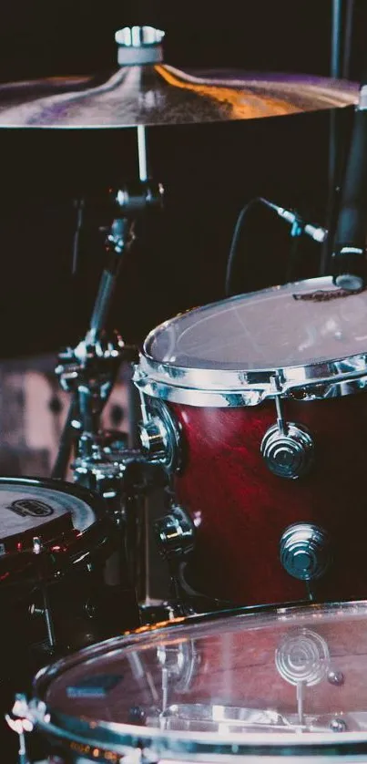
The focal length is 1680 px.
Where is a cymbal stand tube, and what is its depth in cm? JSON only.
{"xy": [142, 153], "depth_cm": 156.7}
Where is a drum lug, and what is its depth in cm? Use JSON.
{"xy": [287, 445], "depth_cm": 126.6}
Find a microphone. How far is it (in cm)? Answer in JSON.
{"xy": [299, 221], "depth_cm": 149.8}
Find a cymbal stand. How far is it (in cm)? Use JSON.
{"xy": [96, 389], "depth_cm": 157.9}
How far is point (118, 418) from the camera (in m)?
1.93
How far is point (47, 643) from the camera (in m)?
1.15
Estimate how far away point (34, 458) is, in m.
1.89
